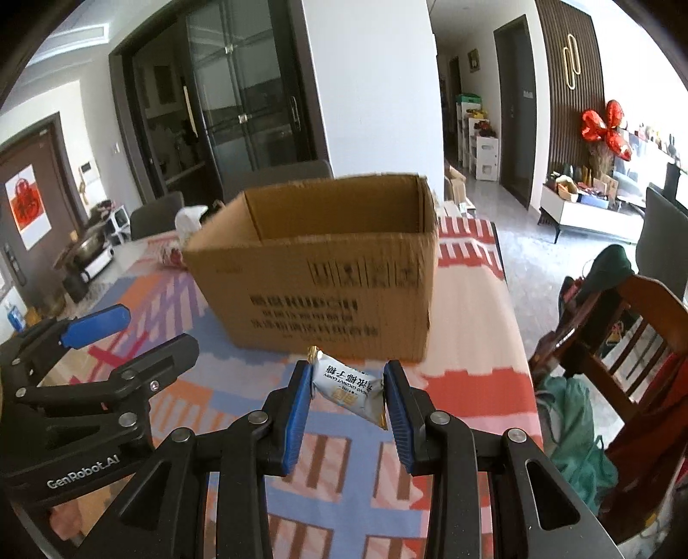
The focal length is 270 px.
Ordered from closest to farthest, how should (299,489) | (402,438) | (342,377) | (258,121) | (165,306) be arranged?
1. (402,438)
2. (342,377)
3. (299,489)
4. (165,306)
5. (258,121)

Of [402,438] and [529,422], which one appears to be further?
[529,422]

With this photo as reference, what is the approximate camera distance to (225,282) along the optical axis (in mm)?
228

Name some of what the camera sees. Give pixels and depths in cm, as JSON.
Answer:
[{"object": "open brown cardboard box", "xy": [326, 275], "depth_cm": 19.9}, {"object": "small white candy packet", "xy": [349, 387], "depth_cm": 11.3}]

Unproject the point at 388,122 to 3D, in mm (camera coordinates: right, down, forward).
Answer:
(197, -844, 1078)

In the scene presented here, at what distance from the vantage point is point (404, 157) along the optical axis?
3.897ft

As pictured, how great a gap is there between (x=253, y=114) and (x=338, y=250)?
1.543 meters

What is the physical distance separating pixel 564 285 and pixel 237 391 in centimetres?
56.9

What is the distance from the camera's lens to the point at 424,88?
93.2 centimetres

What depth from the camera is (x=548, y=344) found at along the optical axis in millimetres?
283

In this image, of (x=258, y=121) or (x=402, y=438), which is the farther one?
(x=258, y=121)

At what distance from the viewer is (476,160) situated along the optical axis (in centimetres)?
275.8

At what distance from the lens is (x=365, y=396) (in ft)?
0.365

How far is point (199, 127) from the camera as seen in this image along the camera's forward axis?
4.095ft

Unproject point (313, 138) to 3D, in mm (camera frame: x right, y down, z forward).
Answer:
(-176, -808, 1182)

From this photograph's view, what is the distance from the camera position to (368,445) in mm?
203

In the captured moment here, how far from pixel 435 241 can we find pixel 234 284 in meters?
0.174

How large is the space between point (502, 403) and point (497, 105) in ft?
11.757
